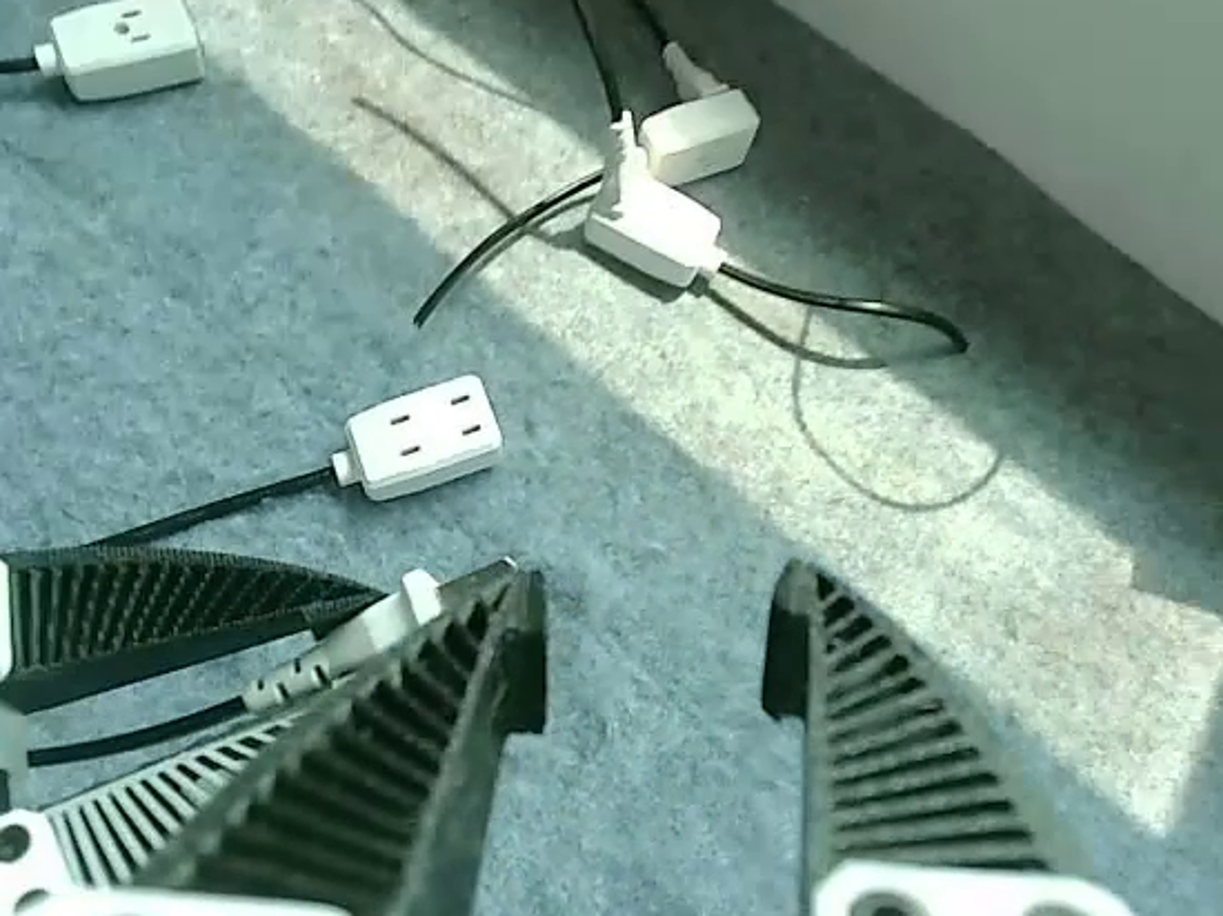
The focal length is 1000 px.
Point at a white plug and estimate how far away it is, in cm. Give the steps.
Position in the image: (134, 45)
Edge pixels: (107, 3), (127, 95)
Span in pixels = √((127 - 107)² + (95 - 3)²) = 94 px
True span ≈ 3.4 cm
Depth = focal length · true span / span in pixels = 1000 · 3.4 / 94 = 36.2 cm
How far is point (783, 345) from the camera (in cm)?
40.7
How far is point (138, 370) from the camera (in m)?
0.350
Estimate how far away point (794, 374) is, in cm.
40.3
